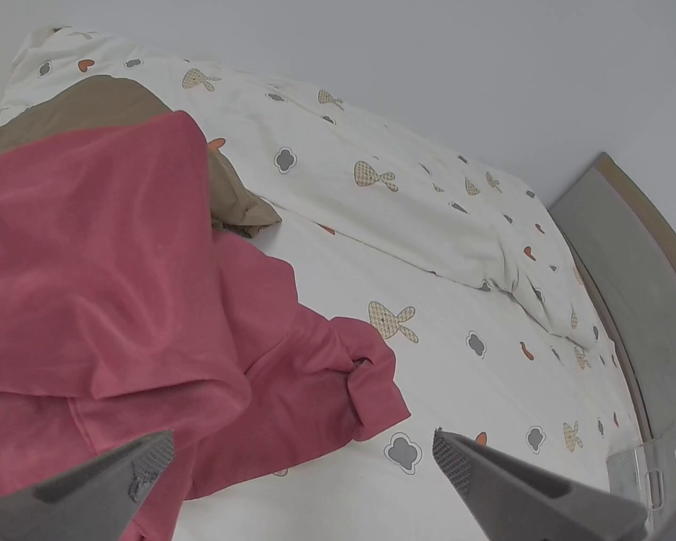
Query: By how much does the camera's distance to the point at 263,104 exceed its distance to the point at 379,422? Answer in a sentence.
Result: Measured from the camera, the point at 263,104 sits behind the point at 379,422 by 0.257m.
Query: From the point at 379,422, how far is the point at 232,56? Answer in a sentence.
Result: Between the point at 379,422 and the point at 232,56, the distance is 0.908m.
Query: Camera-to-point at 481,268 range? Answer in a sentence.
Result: The point at 481,268 has a depth from the camera of 0.524m.
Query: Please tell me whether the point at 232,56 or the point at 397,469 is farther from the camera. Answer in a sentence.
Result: Of the point at 232,56 and the point at 397,469, the one farther from the camera is the point at 232,56.
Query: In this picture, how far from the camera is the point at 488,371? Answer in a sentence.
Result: The depth of the point at 488,371 is 0.408m.
